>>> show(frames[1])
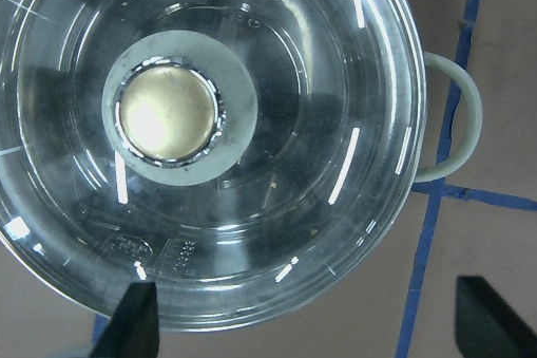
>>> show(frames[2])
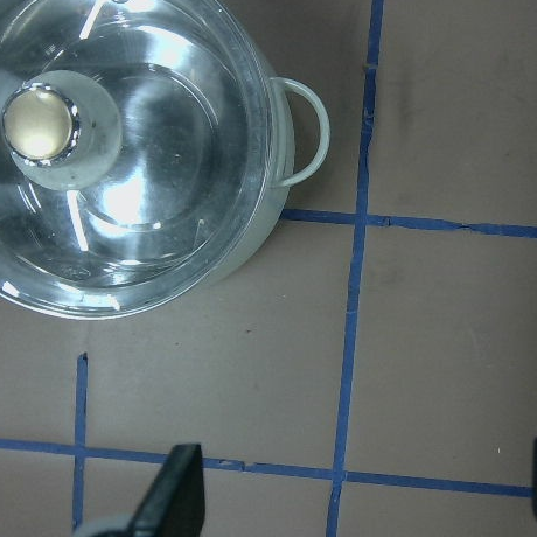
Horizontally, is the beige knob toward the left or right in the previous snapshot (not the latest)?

left

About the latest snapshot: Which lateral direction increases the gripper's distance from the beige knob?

right

